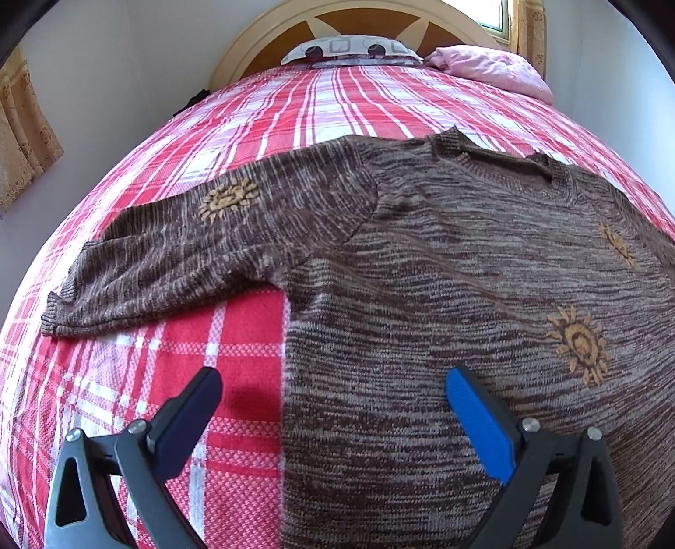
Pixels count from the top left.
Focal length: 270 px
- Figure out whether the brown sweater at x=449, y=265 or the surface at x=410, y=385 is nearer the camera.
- the surface at x=410, y=385
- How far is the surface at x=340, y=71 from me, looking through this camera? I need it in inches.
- 31.5 in
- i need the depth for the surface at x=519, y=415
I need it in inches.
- 3.3 in
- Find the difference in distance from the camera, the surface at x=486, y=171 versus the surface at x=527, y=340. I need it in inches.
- 4.2 in
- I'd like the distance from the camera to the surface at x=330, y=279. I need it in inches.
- 5.0 in
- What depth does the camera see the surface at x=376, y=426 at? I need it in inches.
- 3.6 in
